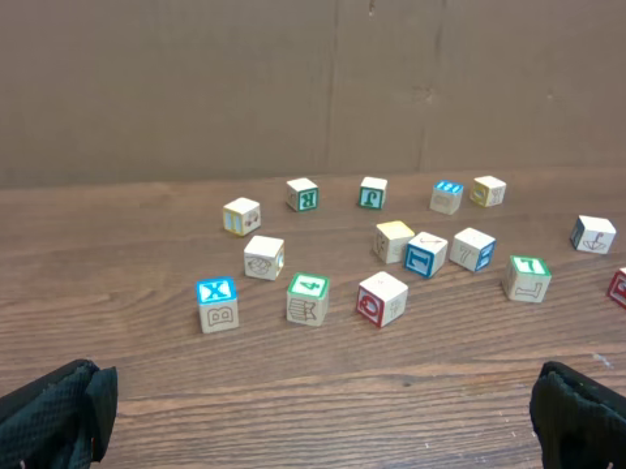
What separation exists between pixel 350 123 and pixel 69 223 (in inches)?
15.39

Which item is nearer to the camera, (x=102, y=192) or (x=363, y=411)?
(x=363, y=411)

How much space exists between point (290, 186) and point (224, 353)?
0.257 m

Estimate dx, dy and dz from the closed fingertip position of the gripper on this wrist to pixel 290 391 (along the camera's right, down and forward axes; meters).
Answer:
(-0.014, 0.076, 0.201)

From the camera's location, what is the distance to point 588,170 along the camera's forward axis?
27.60 inches

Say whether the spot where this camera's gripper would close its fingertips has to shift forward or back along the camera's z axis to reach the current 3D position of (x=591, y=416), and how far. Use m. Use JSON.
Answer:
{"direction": "back", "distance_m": 0.021}

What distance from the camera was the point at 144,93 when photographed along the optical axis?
0.556 metres

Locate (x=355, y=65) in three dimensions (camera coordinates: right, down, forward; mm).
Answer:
(58, -230, 577)

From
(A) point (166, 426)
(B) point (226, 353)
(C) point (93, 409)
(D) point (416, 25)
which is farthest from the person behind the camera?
(D) point (416, 25)

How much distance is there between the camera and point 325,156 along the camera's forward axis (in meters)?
0.636

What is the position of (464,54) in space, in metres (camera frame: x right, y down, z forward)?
(0.213, -0.253, 0.593)

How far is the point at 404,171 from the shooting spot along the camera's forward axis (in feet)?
2.191

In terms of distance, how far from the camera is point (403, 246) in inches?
17.05

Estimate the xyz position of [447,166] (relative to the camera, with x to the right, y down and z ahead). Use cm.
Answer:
(21.5, -10.9, 67.8)

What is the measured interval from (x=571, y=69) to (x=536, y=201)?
0.724ft

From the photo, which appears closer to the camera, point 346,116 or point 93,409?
point 93,409

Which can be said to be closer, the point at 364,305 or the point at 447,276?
the point at 364,305

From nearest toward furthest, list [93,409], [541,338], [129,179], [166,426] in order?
[93,409]
[166,426]
[541,338]
[129,179]

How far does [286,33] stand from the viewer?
21.37 inches

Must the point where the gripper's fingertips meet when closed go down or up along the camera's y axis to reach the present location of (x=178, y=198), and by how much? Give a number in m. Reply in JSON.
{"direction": "up", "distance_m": 0.081}

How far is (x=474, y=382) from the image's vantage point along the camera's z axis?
310mm

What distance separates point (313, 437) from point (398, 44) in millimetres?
504

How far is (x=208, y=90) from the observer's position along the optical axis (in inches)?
22.23

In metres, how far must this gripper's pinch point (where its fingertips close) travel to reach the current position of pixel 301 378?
0.224

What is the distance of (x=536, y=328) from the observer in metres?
0.361

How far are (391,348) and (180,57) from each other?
0.443 m

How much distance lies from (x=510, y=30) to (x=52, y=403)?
0.682m
